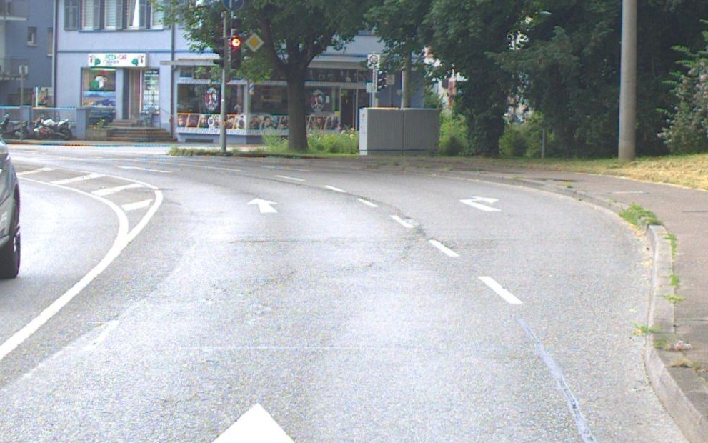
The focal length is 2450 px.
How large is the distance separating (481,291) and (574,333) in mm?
3568

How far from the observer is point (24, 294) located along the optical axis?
20.0 m

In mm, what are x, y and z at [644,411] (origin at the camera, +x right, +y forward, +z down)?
(1478, 12501, 959)

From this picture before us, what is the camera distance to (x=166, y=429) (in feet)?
38.2

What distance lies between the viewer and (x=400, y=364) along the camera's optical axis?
14.8 meters

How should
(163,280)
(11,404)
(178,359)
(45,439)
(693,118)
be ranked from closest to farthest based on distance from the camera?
(45,439) < (11,404) < (178,359) < (163,280) < (693,118)

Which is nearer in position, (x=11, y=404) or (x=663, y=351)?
(x=11, y=404)

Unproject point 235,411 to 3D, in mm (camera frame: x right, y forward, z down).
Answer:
(-596, 12338, 947)

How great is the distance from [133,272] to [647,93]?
2786 cm

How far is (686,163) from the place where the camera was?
45.4 m

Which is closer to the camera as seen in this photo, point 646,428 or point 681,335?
point 646,428

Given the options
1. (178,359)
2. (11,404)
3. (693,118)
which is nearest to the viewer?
(11,404)

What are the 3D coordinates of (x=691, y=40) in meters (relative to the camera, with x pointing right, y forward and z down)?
(7.95, 57.54, -4.23)

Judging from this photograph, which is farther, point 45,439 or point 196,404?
point 196,404

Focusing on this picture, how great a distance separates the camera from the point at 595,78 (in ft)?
170

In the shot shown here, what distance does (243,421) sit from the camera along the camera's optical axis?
11.9 meters

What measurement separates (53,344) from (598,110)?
123 feet

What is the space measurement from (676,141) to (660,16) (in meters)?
2.77

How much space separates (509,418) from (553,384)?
1518 mm

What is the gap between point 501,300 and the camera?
63.5ft

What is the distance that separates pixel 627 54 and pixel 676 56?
1.51m

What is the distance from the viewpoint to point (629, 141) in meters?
53.3

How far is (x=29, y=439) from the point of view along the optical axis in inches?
450
